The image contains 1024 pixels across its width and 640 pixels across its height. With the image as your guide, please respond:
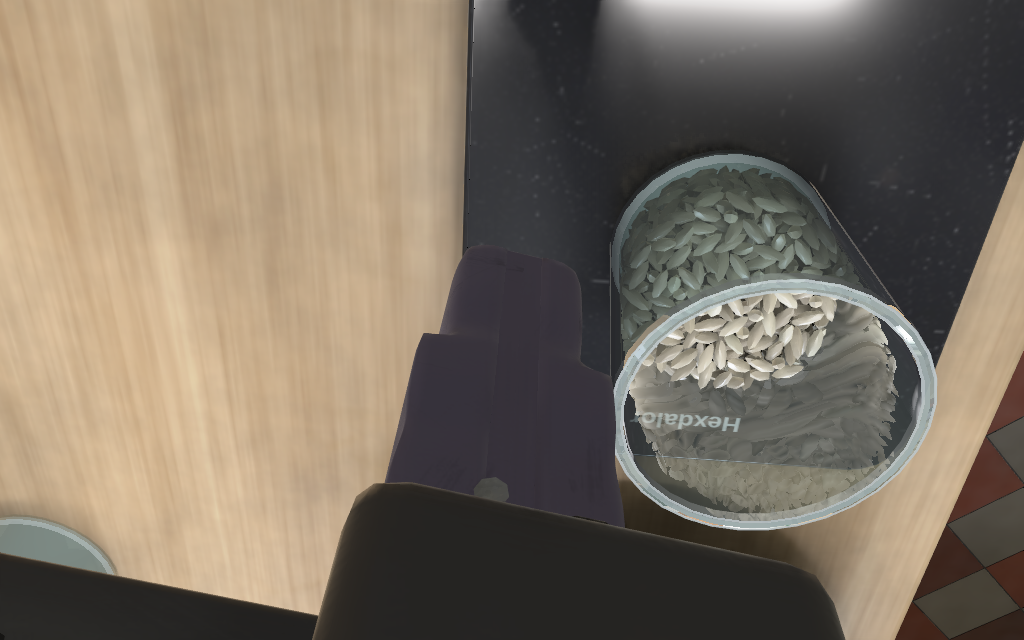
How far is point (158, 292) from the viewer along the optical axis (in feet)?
1.11

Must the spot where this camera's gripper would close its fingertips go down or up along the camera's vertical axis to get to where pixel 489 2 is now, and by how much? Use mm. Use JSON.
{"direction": "up", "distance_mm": 90}

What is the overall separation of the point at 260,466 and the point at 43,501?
0.10 metres

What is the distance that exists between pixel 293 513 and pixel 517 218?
0.19 meters

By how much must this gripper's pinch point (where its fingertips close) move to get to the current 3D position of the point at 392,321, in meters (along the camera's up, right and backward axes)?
(-0.001, -0.044, -0.183)

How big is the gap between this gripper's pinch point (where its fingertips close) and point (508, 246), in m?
0.14

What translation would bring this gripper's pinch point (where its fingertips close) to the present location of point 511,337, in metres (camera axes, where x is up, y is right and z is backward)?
(-0.003, 0.001, 0.029)

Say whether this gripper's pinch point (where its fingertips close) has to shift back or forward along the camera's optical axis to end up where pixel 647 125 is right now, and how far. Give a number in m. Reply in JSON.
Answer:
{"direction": "forward", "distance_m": 0.118}

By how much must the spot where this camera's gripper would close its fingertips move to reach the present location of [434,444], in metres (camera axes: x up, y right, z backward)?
(-0.015, -0.008, 0.053)

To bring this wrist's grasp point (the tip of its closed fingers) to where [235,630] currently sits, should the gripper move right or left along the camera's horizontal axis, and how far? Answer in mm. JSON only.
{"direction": "left", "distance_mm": 20}

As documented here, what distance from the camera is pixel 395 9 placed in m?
0.28

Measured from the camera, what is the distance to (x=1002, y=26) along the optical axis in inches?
10.06

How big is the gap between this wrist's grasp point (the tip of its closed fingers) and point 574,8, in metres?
0.13

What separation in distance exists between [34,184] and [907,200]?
29.3cm

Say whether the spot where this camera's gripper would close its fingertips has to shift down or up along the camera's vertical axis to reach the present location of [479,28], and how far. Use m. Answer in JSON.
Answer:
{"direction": "up", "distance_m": 0.084}

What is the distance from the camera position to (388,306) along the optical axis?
1.107 feet

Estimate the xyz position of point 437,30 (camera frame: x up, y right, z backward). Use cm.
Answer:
(9.0, -2.3, -28.1)

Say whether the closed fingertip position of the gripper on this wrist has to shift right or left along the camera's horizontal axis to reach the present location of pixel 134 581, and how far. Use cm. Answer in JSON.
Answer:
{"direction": "left", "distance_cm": 2.8}

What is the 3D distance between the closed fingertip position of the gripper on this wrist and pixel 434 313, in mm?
182

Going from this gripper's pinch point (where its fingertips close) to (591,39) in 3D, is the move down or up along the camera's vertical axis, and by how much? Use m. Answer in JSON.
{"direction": "up", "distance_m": 0.081}
